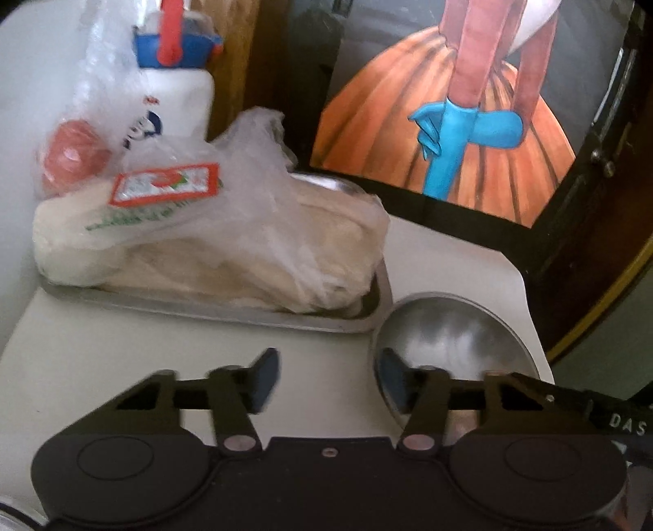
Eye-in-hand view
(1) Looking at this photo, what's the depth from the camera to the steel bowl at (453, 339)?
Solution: That's 20.4 cm.
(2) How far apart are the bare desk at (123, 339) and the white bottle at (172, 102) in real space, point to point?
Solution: Around 18.8 cm.
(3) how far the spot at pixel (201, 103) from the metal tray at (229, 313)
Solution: I get 18.9 cm.
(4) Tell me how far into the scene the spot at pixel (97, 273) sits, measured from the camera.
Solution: Its depth is about 16.6 cm.
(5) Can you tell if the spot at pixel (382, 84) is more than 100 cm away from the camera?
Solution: Nope.
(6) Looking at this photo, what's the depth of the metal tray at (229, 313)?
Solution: 19.9 cm from the camera.
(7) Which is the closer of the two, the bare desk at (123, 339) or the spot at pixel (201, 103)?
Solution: The bare desk at (123, 339) is the nearer one.
